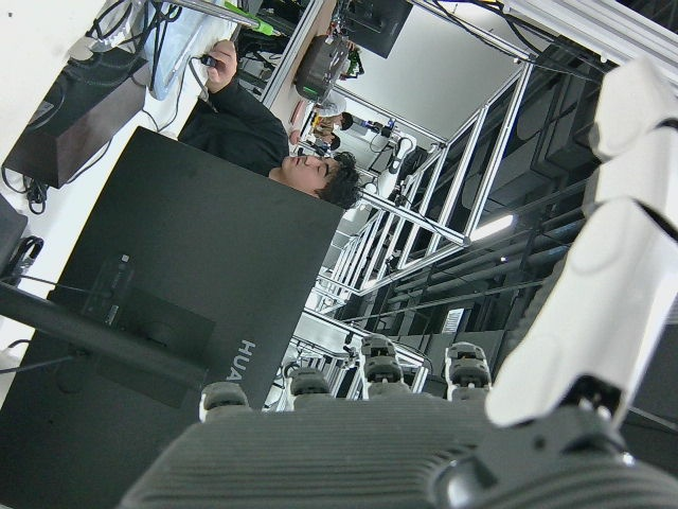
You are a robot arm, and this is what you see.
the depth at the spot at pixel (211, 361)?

0.644 meters

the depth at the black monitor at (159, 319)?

0.649 meters

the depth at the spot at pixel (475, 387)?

0.204 meters

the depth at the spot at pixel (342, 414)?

0.103 meters

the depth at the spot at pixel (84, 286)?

0.652 meters

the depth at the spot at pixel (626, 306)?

0.085 meters

